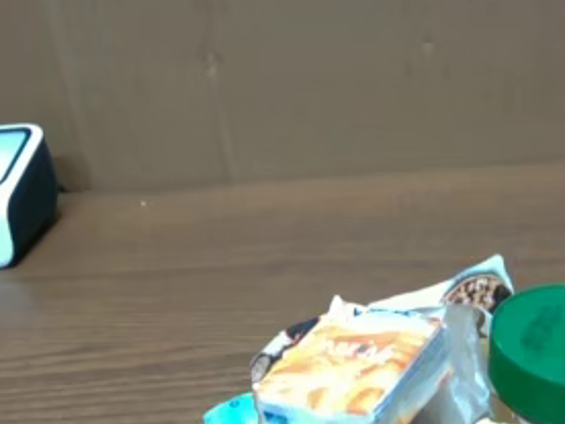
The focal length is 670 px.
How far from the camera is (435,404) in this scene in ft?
0.862

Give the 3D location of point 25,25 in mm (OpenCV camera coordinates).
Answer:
(-242, -175, 613)

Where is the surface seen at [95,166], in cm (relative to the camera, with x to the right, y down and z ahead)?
(-19.1, -4.6, 66.8)

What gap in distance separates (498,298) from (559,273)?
0.137 m

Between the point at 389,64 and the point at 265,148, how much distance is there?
0.455 ft

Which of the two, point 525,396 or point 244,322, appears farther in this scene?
point 244,322

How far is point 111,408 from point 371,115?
350mm

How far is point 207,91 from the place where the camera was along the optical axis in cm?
61.5

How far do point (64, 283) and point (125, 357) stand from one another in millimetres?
123

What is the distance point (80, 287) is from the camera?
0.505 m

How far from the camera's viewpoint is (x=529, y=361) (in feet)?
0.812

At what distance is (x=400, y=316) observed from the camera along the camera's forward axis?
280mm

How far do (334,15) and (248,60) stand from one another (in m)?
0.086

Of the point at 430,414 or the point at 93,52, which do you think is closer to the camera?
the point at 430,414

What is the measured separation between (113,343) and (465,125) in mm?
356

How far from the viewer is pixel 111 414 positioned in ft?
1.218

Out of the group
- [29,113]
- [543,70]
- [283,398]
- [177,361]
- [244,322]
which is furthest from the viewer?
[29,113]

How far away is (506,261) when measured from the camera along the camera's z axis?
46.0 centimetres

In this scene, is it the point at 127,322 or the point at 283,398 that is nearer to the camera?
the point at 283,398

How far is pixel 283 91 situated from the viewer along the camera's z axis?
0.604 m

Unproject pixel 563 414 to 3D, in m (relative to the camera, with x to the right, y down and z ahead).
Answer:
(0.099, 0.072, 0.239)

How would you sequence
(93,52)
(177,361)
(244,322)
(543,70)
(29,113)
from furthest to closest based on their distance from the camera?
(29,113) > (93,52) > (543,70) > (244,322) > (177,361)

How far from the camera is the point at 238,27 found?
0.584m
